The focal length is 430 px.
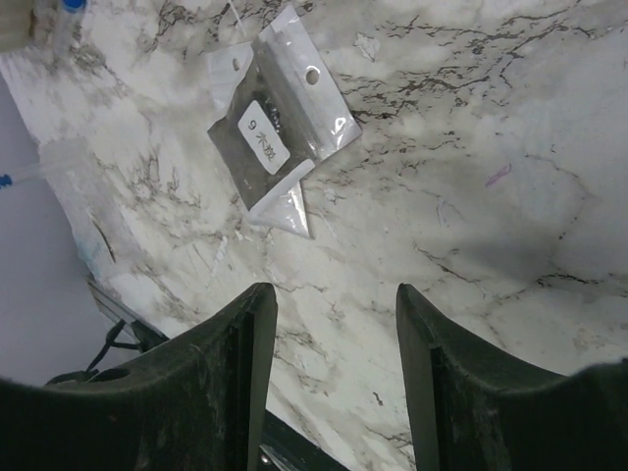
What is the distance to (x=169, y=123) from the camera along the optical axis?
0.288 meters

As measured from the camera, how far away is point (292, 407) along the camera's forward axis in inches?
13.07

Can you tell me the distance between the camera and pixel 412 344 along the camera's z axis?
0.106m

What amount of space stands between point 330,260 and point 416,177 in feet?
0.250

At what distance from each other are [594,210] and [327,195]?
0.113 metres

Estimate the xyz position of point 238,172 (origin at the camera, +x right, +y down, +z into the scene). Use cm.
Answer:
(-3.9, -3.3, 22.7)

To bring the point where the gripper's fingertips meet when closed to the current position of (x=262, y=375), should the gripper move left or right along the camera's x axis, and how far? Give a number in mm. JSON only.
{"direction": "left", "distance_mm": 22}

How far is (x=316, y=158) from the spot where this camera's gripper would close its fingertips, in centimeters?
6.1

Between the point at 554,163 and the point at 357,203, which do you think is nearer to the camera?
the point at 554,163

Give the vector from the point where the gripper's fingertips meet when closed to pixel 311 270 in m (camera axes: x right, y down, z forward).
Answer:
(-0.008, -0.001, 0.087)

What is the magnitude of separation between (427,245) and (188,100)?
171mm

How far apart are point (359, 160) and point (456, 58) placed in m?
0.059

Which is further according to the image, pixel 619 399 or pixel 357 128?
pixel 357 128

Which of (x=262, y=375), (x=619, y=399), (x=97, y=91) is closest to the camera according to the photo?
(x=619, y=399)

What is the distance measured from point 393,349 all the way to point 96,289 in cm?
64.0

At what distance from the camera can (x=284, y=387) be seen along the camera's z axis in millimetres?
328

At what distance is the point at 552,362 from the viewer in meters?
0.145

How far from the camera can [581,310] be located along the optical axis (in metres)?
0.130

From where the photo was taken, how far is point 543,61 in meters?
0.111

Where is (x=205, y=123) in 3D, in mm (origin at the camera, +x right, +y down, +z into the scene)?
(-63, -66, 254)

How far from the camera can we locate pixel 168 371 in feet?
0.249

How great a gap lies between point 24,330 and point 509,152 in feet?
2.518

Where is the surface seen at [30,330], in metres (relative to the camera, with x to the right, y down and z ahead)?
(-0.435, 0.146, 0.687)

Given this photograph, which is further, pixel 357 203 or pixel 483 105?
pixel 357 203

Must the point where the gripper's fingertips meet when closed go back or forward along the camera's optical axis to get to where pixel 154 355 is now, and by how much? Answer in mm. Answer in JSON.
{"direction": "back", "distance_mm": 61}

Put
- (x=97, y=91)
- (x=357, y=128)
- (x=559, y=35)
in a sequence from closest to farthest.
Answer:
(x=559, y=35), (x=357, y=128), (x=97, y=91)

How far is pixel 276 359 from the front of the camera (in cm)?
31.7
